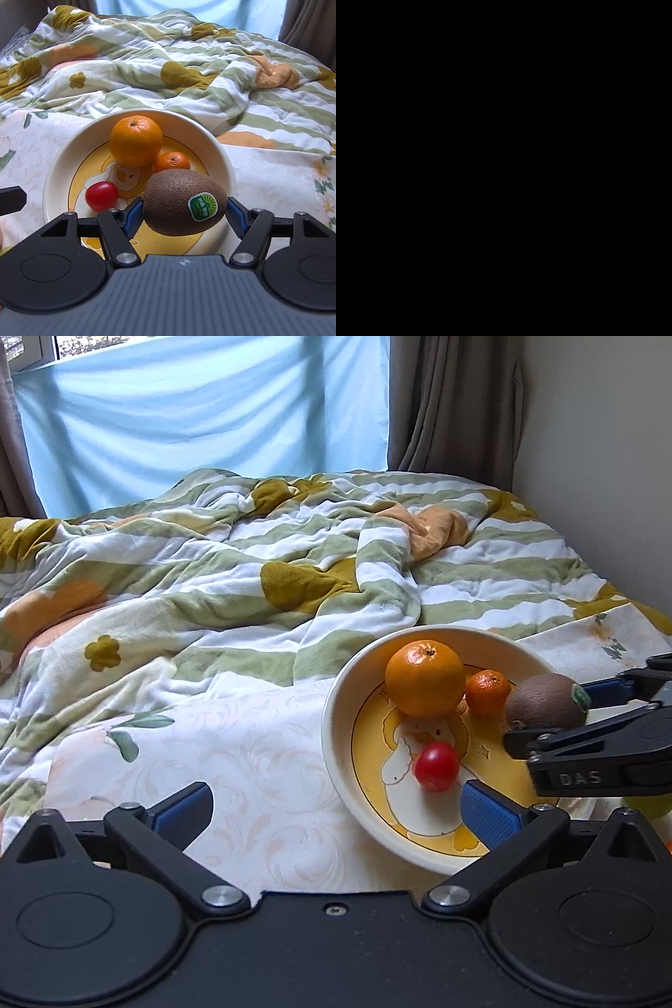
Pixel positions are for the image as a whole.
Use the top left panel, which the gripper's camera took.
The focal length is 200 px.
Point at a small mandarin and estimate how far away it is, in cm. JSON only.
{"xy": [172, 161], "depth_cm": 19.1}
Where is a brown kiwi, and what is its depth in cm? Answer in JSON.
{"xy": [181, 205], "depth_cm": 11.5}
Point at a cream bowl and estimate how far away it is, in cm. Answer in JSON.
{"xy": [56, 165], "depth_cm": 18.6}
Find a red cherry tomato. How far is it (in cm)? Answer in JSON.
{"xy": [102, 196], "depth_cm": 17.9}
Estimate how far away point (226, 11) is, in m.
1.021
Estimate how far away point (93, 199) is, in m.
0.177
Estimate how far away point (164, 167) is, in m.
0.191
